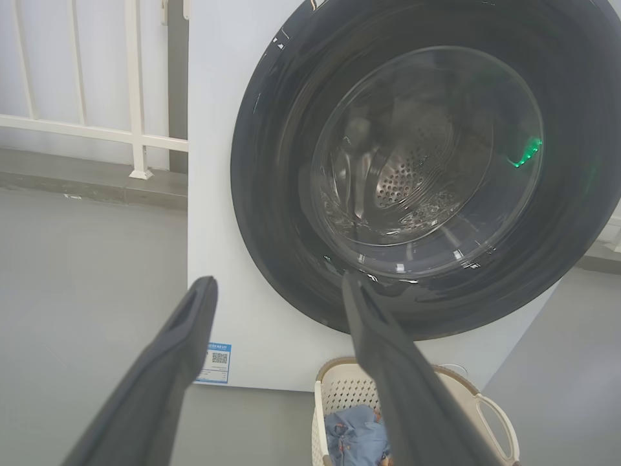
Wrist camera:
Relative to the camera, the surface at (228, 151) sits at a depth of 38.1 cm.
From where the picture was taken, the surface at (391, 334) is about 7.9 cm away.
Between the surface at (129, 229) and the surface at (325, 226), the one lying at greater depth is the surface at (129, 229).
